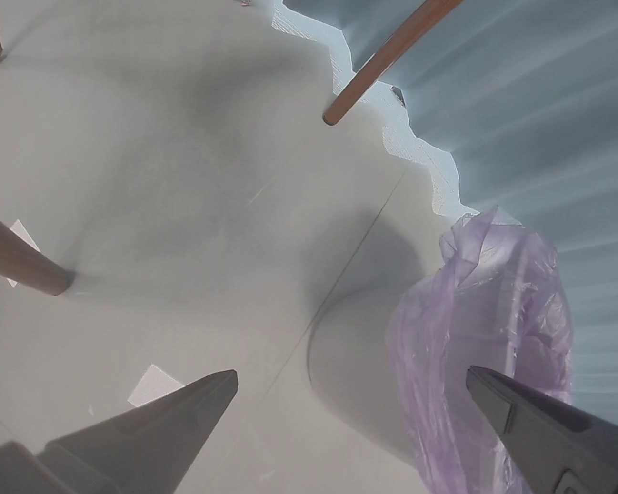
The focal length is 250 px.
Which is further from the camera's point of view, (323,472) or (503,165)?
(503,165)

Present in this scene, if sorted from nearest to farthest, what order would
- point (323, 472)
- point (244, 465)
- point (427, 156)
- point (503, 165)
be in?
point (244, 465)
point (323, 472)
point (503, 165)
point (427, 156)

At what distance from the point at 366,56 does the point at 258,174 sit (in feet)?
1.03

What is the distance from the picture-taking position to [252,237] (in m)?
0.29

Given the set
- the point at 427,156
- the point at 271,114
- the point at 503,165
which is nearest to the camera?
the point at 271,114

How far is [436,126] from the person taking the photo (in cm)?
41.6

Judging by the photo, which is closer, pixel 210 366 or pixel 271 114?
pixel 210 366

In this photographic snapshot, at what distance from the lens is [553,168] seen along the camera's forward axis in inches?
12.34

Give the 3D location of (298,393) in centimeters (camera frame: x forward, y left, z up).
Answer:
(27.3, 1.6, -17.5)

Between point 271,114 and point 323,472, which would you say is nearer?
point 323,472

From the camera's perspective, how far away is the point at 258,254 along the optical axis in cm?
29.4

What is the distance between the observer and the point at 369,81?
29.3cm

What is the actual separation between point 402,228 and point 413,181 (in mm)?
118

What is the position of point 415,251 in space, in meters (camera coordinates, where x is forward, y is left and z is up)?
(0.437, -0.200, -0.008)

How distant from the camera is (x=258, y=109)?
13.10 inches

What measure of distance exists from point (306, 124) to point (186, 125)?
0.18 m

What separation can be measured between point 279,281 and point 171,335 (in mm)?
134

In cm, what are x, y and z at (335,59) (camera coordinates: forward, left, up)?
(43.2, -4.2, 38.4)

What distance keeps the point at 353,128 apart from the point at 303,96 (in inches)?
4.13

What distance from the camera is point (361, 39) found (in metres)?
0.39

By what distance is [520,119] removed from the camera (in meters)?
0.34

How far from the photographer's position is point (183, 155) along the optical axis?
27.4 centimetres

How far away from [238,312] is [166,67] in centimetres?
33.7
